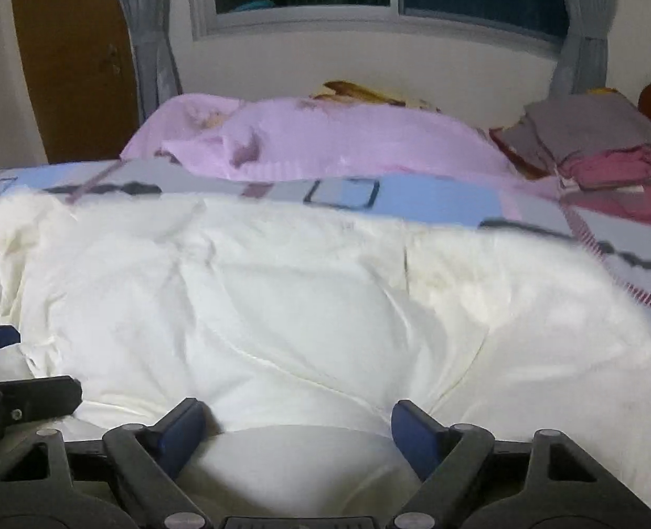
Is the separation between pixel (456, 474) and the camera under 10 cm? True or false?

True

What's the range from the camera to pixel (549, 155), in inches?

Roughly 42.3 in.

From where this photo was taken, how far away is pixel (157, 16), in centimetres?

Pixel (157, 16) sits about 137.8 cm away.

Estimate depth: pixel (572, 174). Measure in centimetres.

Pixel (572, 174) sits about 94.7 cm away.

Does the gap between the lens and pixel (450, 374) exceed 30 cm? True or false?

False

